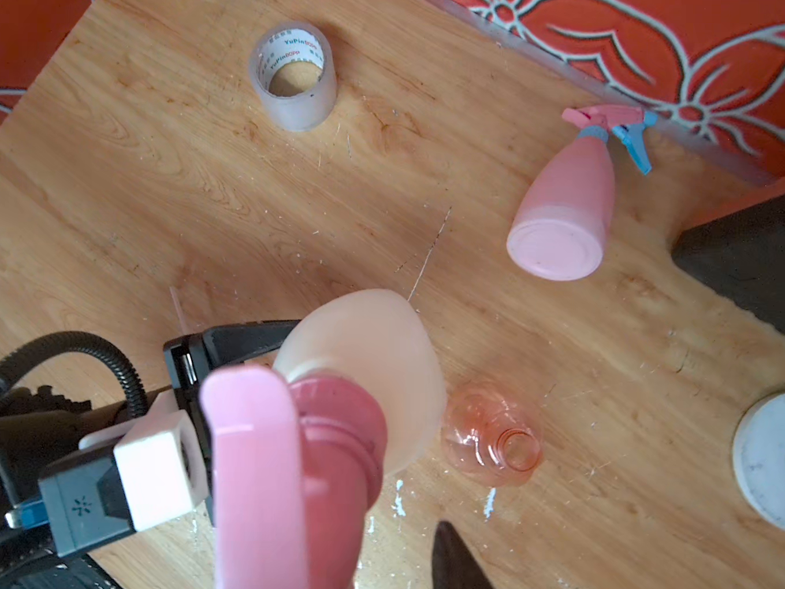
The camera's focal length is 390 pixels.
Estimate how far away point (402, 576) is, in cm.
38.9
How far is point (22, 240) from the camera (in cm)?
47.8
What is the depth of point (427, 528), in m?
0.393
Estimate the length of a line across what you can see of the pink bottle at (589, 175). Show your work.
Real size ≈ 20.0 cm
Edges: (543, 277), (622, 106)
Apparent size = √((622 - 543)² + (277 - 106)²) = 188 px
